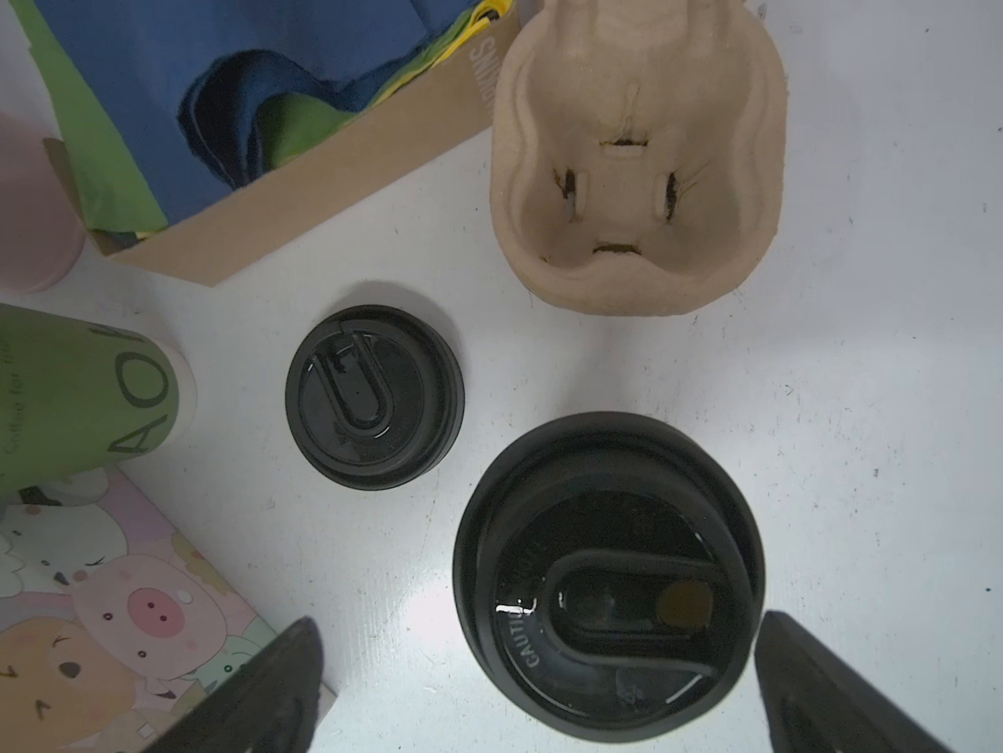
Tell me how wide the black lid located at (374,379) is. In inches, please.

3in

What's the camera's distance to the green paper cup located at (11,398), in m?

0.16m

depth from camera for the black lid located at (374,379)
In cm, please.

21cm

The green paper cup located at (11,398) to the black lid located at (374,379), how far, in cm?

13cm

